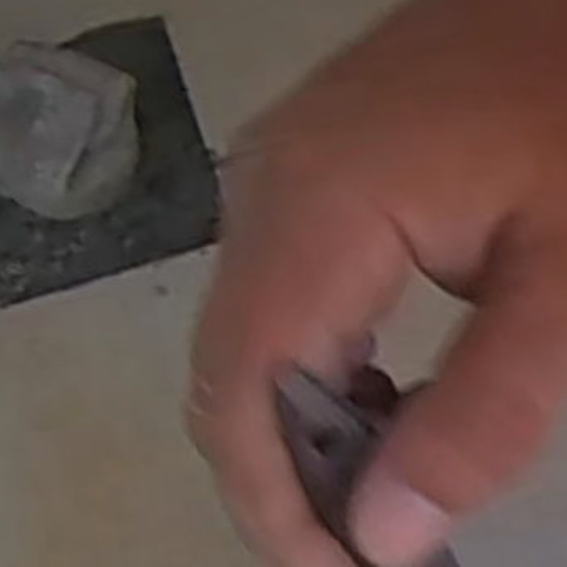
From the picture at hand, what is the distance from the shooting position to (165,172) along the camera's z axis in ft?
1.60

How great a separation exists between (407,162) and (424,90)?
14mm

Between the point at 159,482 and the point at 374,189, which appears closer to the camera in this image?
the point at 374,189

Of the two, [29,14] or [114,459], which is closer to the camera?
[114,459]

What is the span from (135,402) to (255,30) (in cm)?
16.2

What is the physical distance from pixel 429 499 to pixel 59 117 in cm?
26.9

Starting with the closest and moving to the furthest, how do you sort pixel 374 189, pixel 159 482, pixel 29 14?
1. pixel 374 189
2. pixel 159 482
3. pixel 29 14

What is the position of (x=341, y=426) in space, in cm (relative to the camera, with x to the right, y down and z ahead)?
(1.0, 2.5, 21.6)

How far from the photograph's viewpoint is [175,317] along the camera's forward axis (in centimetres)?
46.4

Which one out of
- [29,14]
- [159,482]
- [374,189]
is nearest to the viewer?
[374,189]

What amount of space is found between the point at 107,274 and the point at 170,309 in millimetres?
28

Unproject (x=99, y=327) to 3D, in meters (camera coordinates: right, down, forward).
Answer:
(-0.069, 0.017, 0.464)

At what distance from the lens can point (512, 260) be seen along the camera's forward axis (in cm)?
21.7

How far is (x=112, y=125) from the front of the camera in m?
0.44

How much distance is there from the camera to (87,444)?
0.45m

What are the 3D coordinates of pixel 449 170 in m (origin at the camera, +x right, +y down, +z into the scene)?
(0.028, -0.019, 0.208)

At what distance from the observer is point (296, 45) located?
503 mm

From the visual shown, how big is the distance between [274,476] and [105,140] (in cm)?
25.2

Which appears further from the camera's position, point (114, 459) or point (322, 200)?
point (114, 459)

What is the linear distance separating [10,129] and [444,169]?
265mm

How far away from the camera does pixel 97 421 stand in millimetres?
451

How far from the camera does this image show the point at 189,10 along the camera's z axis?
501mm

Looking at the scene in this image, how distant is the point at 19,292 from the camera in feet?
1.53
